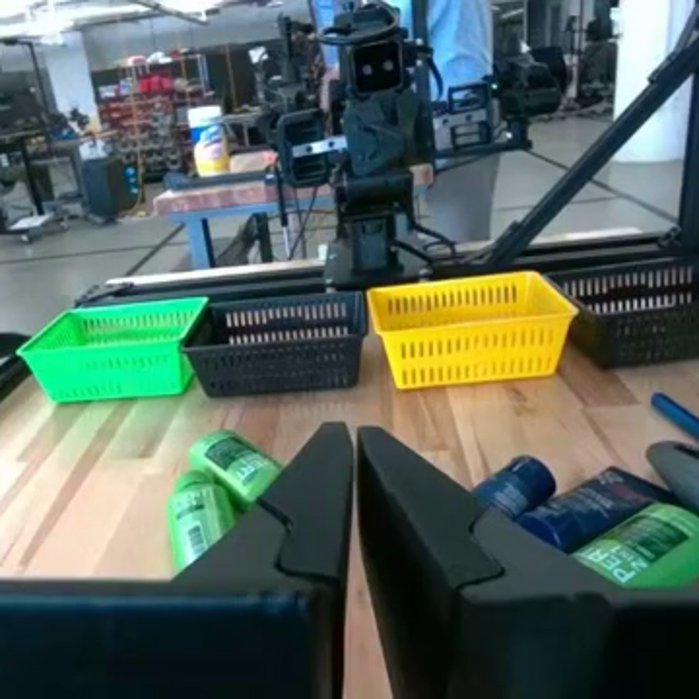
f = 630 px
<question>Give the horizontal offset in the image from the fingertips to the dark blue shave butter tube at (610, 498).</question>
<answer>0.160 meters to the right</answer>
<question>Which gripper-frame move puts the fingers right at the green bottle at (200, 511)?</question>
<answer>0.066 meters to the left, then 0.152 meters down, then 0.212 meters forward</answer>
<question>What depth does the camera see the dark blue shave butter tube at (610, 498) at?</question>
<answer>Approximately 0.342 meters</answer>
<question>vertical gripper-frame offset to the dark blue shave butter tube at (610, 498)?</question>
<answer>0.135 meters down</answer>
